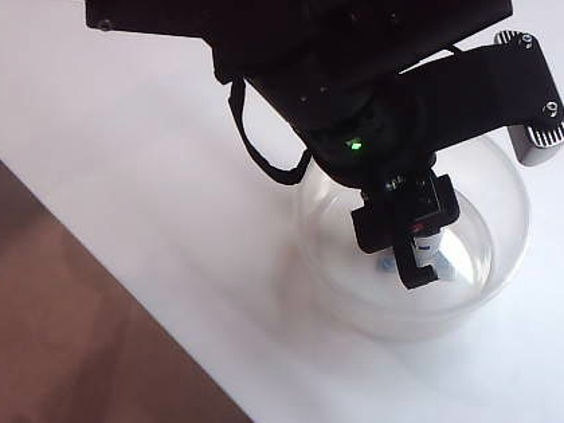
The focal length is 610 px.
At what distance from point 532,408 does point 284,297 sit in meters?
0.188

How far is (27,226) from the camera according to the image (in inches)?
54.29

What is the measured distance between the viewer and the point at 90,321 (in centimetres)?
126.3

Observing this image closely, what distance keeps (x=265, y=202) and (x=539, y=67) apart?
25.1cm

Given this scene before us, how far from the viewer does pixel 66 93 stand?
561 mm

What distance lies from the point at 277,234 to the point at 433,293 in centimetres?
12.7

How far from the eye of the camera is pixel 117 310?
49.84 inches

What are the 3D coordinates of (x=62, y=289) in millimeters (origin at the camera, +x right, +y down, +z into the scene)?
(-448, 160, 1302)

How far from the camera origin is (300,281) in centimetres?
45.6

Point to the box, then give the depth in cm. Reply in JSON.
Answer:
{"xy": [492, 204], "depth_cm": 46.5}

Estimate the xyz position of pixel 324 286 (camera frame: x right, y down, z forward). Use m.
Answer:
(0.031, 0.056, 0.451)

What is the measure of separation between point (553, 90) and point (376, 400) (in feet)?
0.766

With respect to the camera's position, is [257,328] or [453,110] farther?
[257,328]

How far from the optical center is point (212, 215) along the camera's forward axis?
1.607 ft

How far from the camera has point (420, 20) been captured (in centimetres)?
22.7

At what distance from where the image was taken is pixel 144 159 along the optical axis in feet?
1.709

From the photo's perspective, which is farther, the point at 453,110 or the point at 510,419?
the point at 510,419

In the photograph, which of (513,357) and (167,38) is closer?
(513,357)
